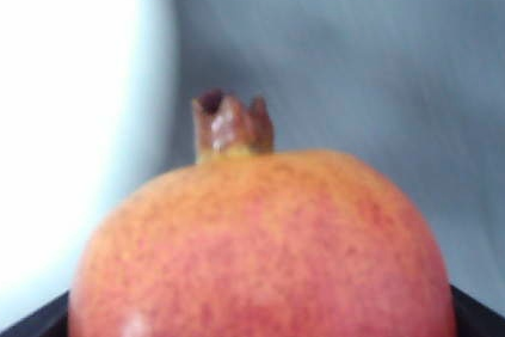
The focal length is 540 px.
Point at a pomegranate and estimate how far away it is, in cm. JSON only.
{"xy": [262, 313], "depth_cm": 7.8}
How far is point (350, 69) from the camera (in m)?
0.18
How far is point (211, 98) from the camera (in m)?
0.11
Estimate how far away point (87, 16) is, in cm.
17.5
